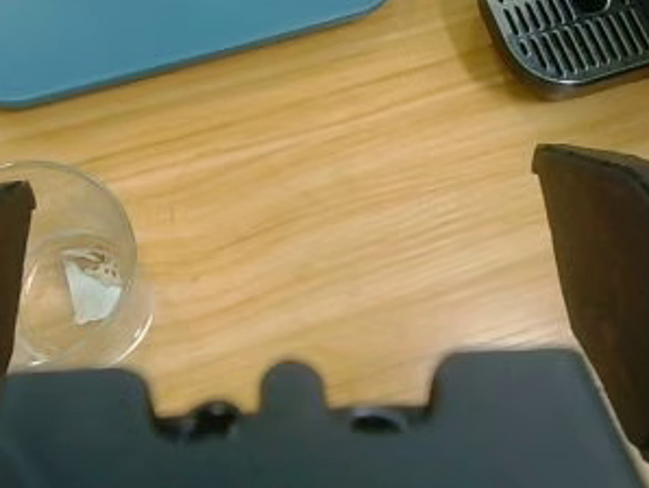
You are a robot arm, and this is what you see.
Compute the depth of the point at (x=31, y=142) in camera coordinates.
About 30.1 cm.

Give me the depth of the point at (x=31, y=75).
About 30.8 cm.

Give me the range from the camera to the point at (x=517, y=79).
About 34.5 cm.

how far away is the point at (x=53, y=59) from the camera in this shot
About 31.2 cm.

